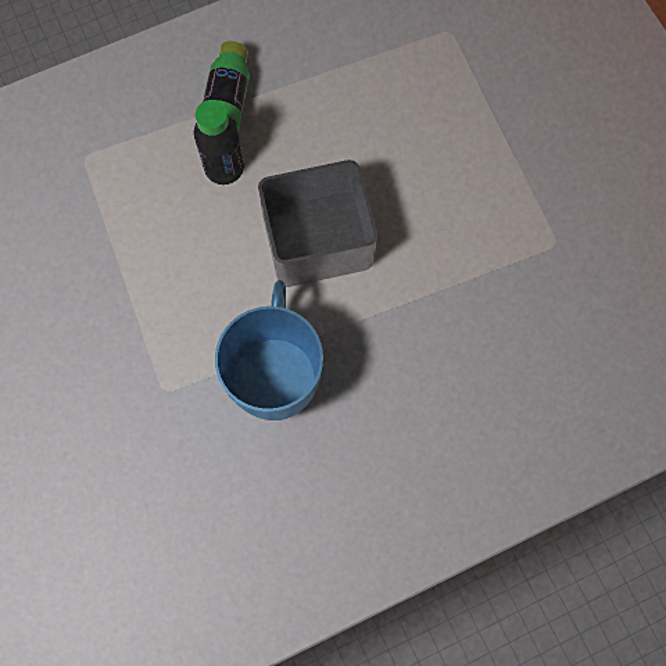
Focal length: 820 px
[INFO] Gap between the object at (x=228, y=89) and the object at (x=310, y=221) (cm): 9
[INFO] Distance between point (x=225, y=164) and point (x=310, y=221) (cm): 10
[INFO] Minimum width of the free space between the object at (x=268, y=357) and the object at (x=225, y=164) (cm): 14
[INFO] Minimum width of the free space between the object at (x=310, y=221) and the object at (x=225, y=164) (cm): 5
